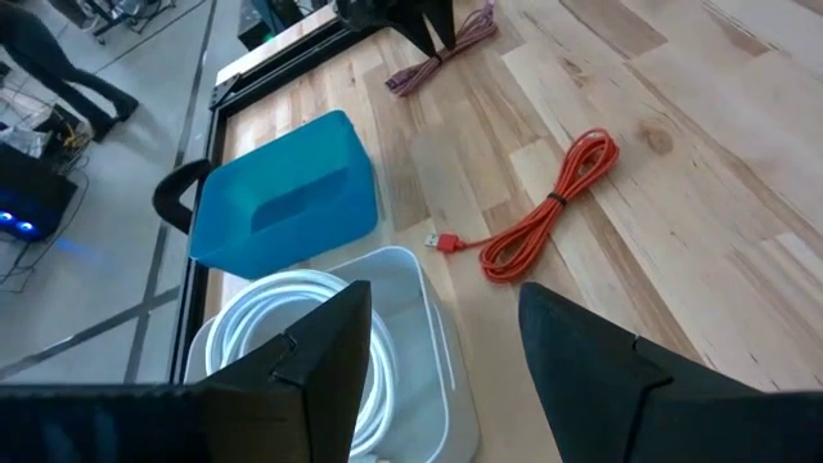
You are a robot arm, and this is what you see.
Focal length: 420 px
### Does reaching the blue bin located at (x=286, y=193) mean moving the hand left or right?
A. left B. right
A

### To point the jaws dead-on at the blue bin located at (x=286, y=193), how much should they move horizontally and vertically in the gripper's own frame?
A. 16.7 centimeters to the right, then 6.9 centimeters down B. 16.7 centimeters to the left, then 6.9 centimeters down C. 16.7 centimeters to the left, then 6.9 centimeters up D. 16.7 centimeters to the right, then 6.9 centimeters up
B

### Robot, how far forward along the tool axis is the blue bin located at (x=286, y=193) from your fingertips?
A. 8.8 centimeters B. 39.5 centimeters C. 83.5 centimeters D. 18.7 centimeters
B

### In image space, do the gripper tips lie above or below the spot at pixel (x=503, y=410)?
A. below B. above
B

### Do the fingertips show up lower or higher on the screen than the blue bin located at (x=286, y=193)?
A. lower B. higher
A

